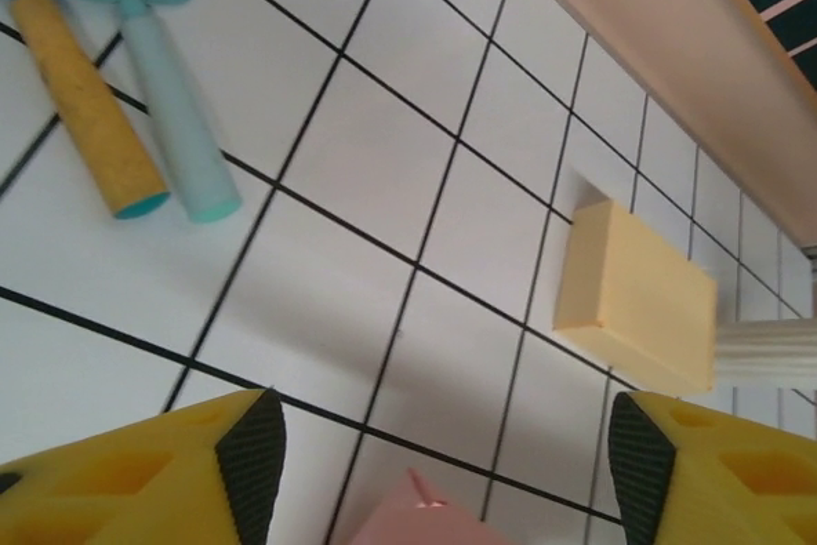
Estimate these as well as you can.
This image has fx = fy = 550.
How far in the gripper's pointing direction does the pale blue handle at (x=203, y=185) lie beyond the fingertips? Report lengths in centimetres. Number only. 15.9
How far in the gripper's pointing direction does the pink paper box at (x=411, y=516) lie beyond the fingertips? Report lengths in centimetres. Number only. 11.9
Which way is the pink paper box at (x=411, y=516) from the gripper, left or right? left
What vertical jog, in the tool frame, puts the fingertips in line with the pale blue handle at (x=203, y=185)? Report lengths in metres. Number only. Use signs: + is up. -0.025
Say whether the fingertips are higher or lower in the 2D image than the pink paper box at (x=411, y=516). higher
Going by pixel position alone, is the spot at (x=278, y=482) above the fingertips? no
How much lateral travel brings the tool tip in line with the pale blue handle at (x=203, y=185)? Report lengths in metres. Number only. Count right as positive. -0.110
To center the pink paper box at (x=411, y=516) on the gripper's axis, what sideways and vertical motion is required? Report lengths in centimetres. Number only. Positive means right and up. [-1.7, -20.0]
